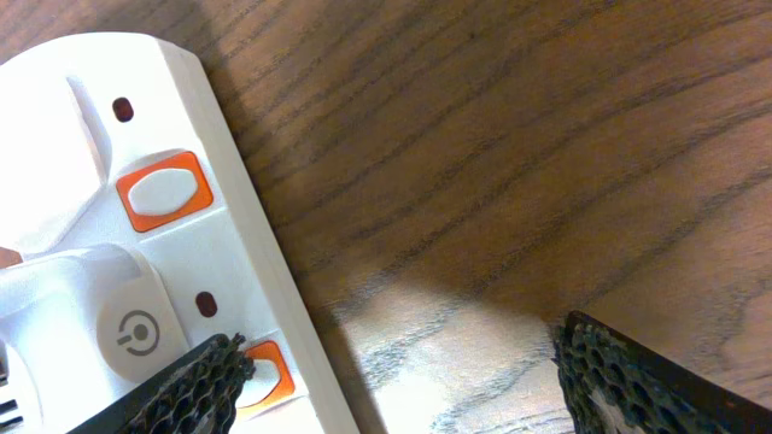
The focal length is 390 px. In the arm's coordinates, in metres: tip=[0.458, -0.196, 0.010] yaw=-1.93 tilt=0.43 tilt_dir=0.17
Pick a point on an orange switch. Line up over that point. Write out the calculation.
Orange switch: pixel (263, 367)
Where the gripper would land: (398, 330)
Error right in the image ≈ -0.032 m
Error up in the image ≈ -0.007 m
Image right, in the arm's axes = (cos(yaw), sin(yaw)) = (cos(-1.93), sin(-1.93)) = (-0.352, -0.936)
Image up, in the arm's axes = (-sin(yaw), cos(yaw)) = (0.936, -0.352)
Move = error right · image right + error up · image up = -0.032 · (-0.352, -0.936) + (-0.007) · (0.936, -0.352) = (0.005, 0.032) m
Target = tip + move = (0.458, -0.196) + (0.005, 0.032) = (0.463, -0.164) m
Length of the move = √(0.005² + 0.032²) = 0.032 m
Lined up already (within 0.02 m)? 0.032 ≥ 0.02, so no
